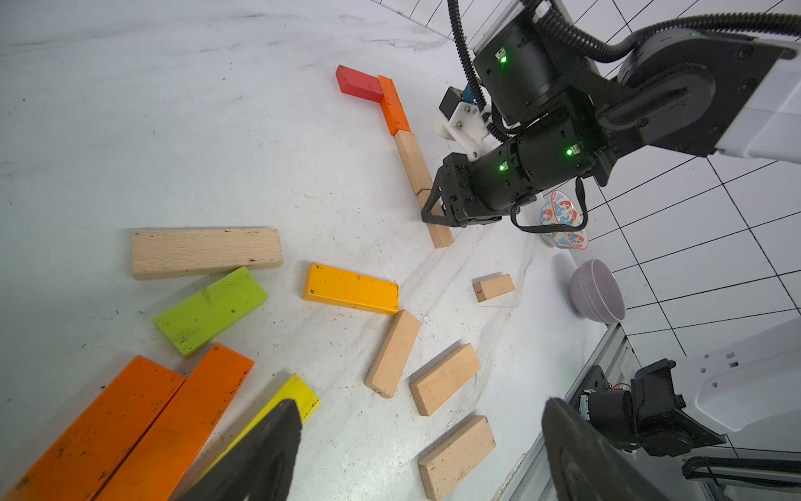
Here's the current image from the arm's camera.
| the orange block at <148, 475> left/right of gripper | Left |
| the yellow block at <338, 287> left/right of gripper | Left |
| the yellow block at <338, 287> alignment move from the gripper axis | 6.8 centimetres to the left, 5.4 centimetres down |
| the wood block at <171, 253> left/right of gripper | Left |
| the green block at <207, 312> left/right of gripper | Left |
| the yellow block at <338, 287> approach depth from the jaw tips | 15.0 centimetres |
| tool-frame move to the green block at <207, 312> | 14.0 centimetres to the left, 3.2 centimetres down, 9.0 centimetres forward |
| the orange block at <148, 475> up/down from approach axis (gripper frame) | 8.0 centimetres down |
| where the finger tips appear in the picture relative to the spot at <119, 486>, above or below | Above |
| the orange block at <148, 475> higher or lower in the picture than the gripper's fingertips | Lower |
